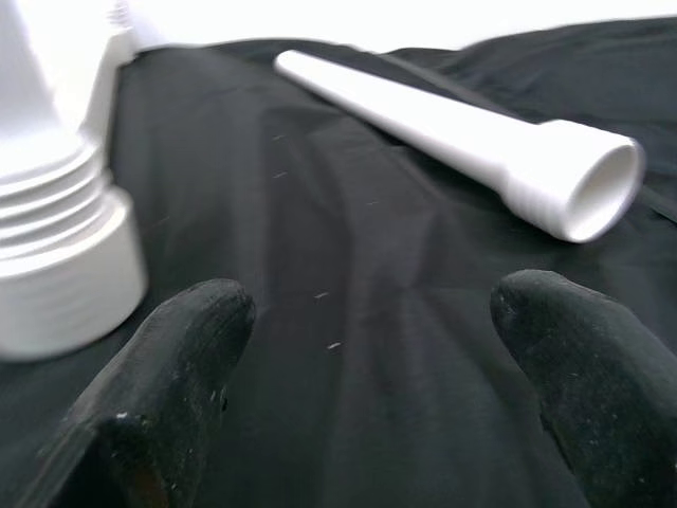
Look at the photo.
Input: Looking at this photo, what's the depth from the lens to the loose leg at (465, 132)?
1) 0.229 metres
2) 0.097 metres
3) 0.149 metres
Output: 1
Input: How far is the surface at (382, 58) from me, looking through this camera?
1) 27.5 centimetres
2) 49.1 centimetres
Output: 2
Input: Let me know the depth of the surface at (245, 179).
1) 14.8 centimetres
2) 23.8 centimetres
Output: 2
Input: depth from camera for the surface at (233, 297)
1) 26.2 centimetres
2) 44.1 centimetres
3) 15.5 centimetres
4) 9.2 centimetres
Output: 4
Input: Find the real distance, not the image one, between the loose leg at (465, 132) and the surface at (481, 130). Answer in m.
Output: 0.010 metres
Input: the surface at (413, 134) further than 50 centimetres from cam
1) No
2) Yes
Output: 1
